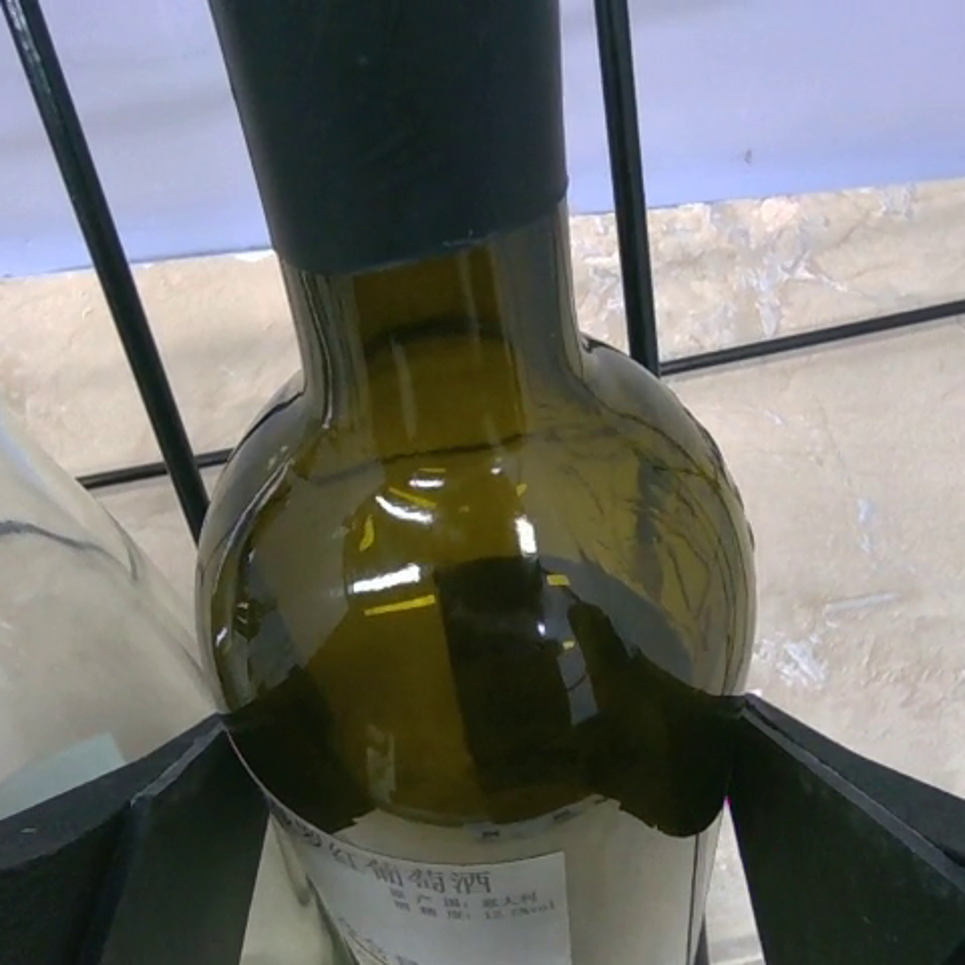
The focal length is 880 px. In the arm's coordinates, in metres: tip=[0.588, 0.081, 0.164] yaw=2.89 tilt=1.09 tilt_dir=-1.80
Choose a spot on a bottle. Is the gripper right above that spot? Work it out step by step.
Bottle: pixel (477, 553)
Spot straight below the gripper: (500, 707)
Gap right in the picture ≈ 0.001 m
Gap up in the picture ≈ 0.008 m
Picture right, in the arm's axes = (cos(yaw), sin(yaw)) = (cos(2.89), sin(2.89)) = (-0.969, 0.249)
Picture up, in the arm's axes = (-sin(yaw), cos(yaw)) = (-0.249, -0.969)
Move = gap right · picture right + gap up · picture up = 0.001 · (-0.969, 0.249) + 0.008 · (-0.249, -0.969) = (-0.003, -0.008) m
Target = tip + move = (0.588, 0.081) + (-0.003, -0.008) = (0.585, 0.073) m
Distance to move = √((-0.003)² + (-0.008)²) = 0.009 m
Lined up (within 0.02 m)? 0.009 < 0.02, so yes
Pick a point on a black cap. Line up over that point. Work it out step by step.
Black cap: pixel (395, 91)
Spot straight below the gripper: (500, 707)
Gap right in the picture ≈ -0.003 m
Gap up in the picture ≈ 0.037 m
Picture right, in the arm's axes = (cos(yaw), sin(yaw)) = (cos(2.89), sin(2.89)) = (-0.969, 0.249)
Picture up, in the arm's axes = (-sin(yaw), cos(yaw)) = (-0.249, -0.969)
Move = gap right · picture right + gap up · picture up = -0.003 · (-0.969, 0.249) + 0.037 · (-0.249, -0.969) = (-0.006, -0.037) m
Target = tip + move = (0.588, 0.081) + (-0.006, -0.037) = (0.582, 0.044) m
Distance to move = √((-0.006)² + (-0.037)²) = 0.037 m
Lined up already (within 0.02 m)? 0.037 ≥ 0.02, so no
